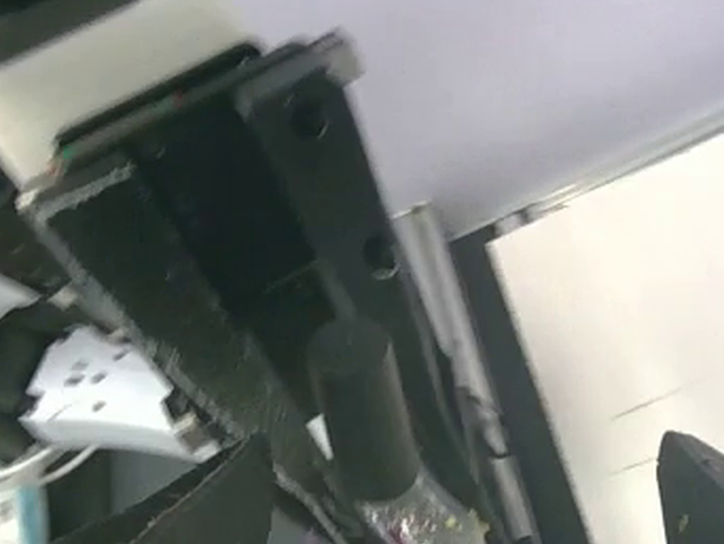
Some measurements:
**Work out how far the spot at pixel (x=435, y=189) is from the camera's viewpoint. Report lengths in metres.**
Maybe 0.762 metres.

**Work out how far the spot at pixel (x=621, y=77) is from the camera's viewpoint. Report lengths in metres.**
Maybe 0.690 metres.

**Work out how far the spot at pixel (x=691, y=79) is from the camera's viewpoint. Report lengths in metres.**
Maybe 0.696 metres.

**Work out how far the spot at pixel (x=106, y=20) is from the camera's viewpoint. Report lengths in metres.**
Maybe 0.184 metres.

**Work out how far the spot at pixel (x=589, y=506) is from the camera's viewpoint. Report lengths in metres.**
Maybe 0.533 metres.

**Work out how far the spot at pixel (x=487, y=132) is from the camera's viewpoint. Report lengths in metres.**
Maybe 0.721 metres.

